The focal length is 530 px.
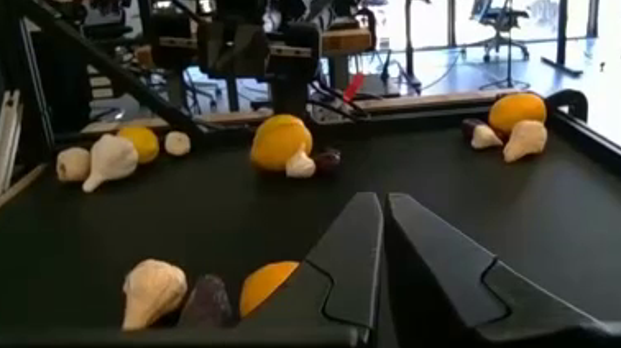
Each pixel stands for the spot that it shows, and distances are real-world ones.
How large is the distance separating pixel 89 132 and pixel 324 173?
0.383m

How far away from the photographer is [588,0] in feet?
13.085

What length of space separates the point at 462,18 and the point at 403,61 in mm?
549

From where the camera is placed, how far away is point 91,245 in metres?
0.531

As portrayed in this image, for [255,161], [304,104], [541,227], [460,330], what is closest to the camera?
[460,330]

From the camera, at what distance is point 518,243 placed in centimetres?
45.9

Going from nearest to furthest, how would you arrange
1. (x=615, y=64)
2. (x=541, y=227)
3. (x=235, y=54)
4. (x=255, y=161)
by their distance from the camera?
(x=541, y=227) → (x=235, y=54) → (x=255, y=161) → (x=615, y=64)

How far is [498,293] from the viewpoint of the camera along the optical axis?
0.217 feet

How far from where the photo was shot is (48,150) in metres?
0.758

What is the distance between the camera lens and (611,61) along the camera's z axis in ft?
12.409

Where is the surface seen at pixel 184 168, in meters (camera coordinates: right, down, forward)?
(-0.162, -0.009, 0.706)

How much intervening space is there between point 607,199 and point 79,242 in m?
0.519

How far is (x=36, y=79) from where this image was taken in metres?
0.736

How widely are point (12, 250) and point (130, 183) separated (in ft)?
0.540

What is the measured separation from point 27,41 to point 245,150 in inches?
12.63

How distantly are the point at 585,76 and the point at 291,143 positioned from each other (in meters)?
3.750

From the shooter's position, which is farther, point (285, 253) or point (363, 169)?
point (363, 169)

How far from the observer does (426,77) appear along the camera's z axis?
3.553m

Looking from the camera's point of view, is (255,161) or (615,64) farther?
(615,64)

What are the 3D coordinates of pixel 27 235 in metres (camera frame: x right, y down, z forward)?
(-0.288, 0.062, 0.565)

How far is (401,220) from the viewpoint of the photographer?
91 millimetres

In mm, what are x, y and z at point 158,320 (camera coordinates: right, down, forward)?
(-110, 106, 404)

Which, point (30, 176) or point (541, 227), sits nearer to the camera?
point (541, 227)
